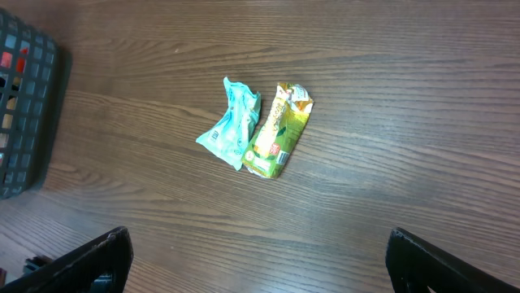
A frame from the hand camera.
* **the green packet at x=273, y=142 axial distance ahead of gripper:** 26.4 centimeters
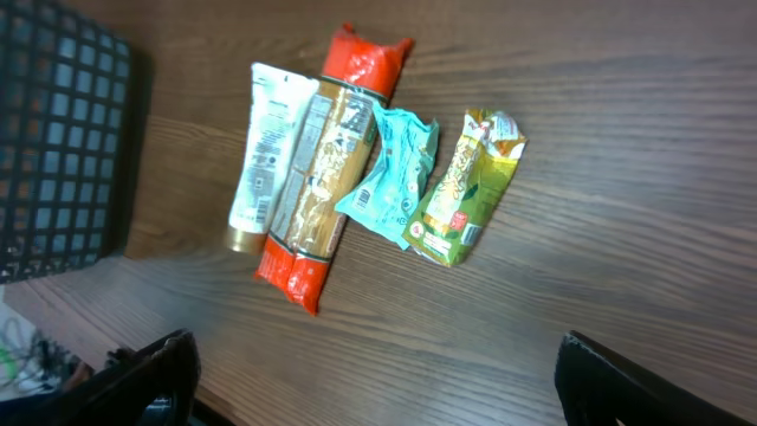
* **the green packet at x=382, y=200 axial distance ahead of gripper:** 27.3 centimeters
